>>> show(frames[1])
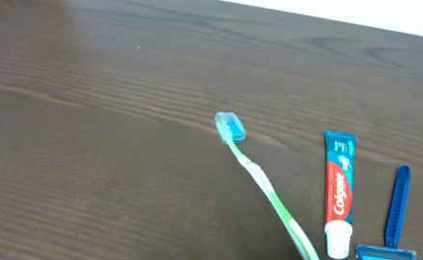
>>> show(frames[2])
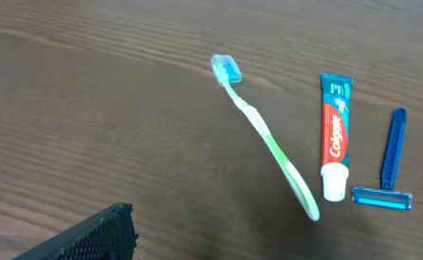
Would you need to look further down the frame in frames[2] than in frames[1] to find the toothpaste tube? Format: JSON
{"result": "no"}
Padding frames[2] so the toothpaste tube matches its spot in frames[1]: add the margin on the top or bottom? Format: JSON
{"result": "top"}
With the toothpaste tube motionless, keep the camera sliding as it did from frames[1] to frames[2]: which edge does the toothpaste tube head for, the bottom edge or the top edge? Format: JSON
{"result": "the top edge"}
